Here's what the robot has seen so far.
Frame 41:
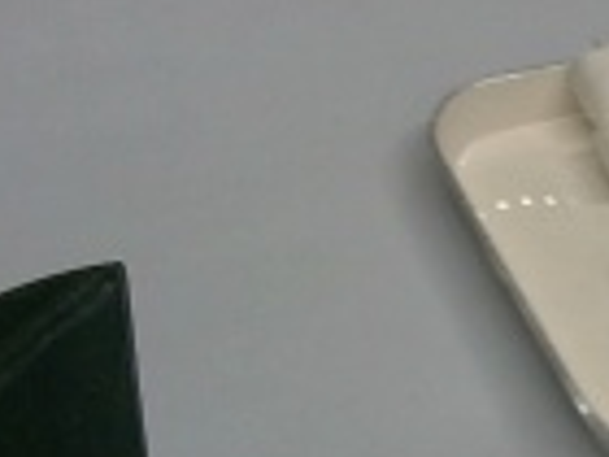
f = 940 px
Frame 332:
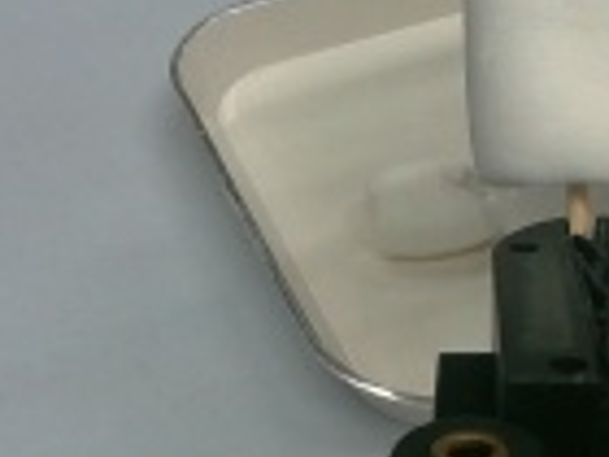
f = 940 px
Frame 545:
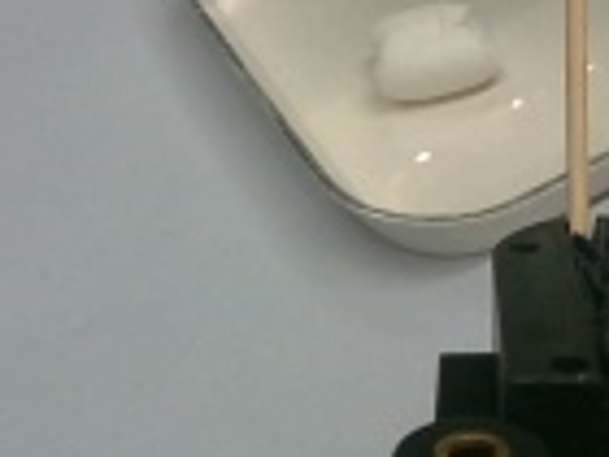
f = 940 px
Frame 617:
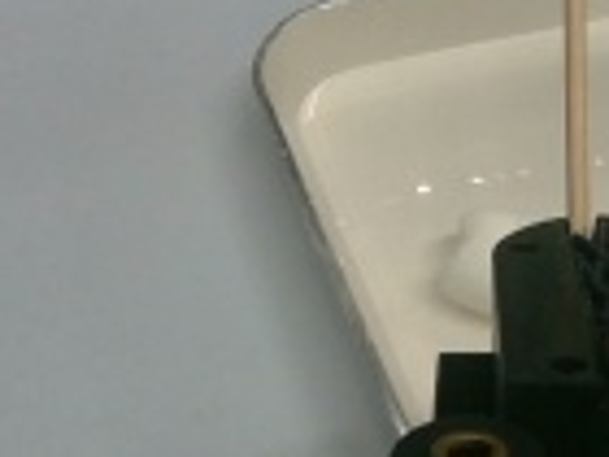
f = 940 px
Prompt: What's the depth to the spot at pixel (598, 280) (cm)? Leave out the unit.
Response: 9.0

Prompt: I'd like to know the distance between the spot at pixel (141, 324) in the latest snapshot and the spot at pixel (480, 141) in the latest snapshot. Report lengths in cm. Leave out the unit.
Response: 9.0

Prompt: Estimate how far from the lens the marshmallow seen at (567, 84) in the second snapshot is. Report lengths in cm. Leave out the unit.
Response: 8.8

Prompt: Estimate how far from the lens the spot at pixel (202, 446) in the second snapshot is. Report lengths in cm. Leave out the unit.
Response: 19.0

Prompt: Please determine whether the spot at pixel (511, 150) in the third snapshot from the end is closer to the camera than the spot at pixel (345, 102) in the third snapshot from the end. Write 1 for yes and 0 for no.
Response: 1

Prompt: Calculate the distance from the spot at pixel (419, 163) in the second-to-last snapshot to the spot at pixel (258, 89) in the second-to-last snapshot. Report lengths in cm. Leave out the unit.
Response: 3.9

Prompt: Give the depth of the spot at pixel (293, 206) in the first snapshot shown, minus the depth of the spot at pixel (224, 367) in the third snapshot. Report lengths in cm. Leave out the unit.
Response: 9.8

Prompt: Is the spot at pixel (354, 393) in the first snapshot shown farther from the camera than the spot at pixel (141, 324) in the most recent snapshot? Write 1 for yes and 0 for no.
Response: 1

